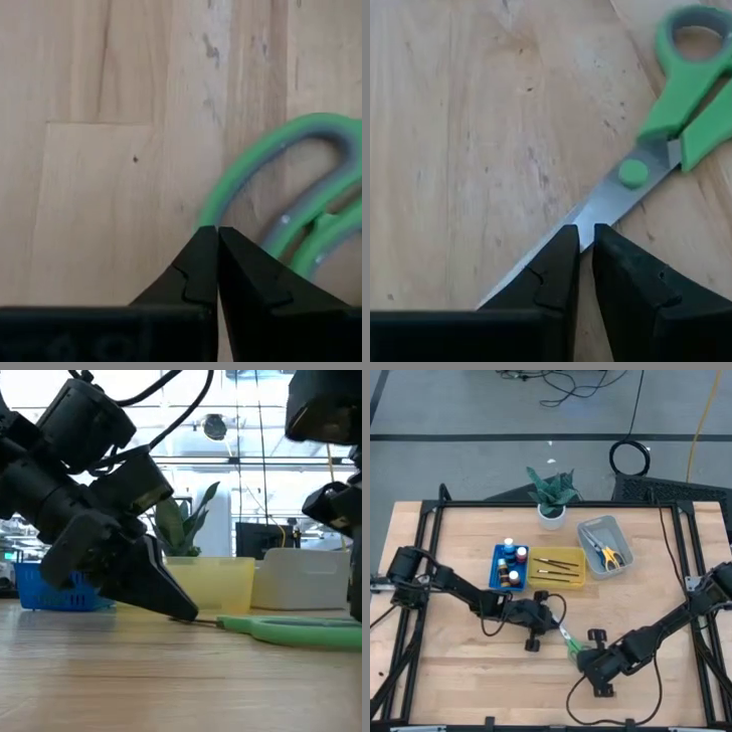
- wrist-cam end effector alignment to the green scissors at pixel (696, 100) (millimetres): right: 42 / up: 40
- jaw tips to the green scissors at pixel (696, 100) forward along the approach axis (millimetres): 27
